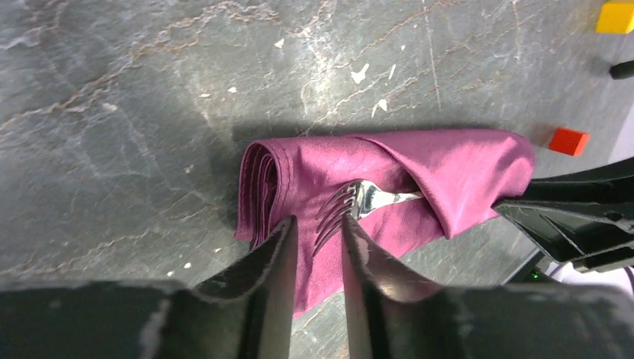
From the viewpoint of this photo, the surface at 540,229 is 28.3 centimeters away.
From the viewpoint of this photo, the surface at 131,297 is 3.3 centimeters away.
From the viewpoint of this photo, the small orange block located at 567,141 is 35.0 centimeters away.
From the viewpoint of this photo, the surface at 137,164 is 11.2 centimeters away.
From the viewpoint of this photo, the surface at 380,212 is 19.4 centimeters away.
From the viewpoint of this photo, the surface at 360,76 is 15.7 centimeters away.
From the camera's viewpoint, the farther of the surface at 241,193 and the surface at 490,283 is the surface at 490,283.
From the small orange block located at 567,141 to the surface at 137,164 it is 41.1 centimeters.
